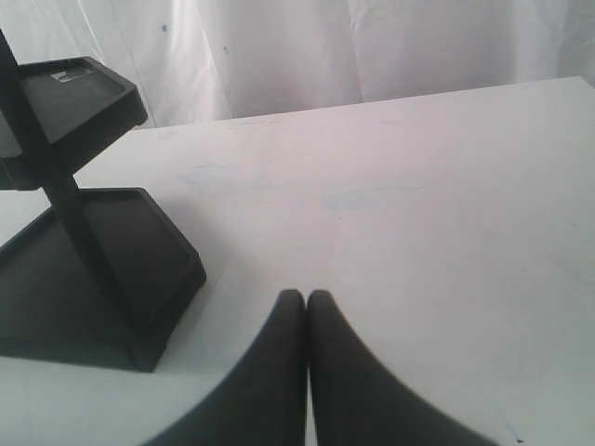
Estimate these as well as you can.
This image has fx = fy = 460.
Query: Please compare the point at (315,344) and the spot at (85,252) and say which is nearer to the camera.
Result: the point at (315,344)
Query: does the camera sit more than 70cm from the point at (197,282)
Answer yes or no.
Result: no
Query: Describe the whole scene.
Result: A mostly bare white surface stretches out in front of a dark gripper, with a pale wall or covering behind it. On the left stands a black object with slanted sides and stacked parts, partly cut off by the edge of the photo.
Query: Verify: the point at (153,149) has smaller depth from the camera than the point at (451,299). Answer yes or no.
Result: no
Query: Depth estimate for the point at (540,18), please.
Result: 55.1cm
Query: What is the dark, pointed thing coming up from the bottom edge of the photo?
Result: The gripper's fingers
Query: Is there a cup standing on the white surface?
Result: No, there isn't.
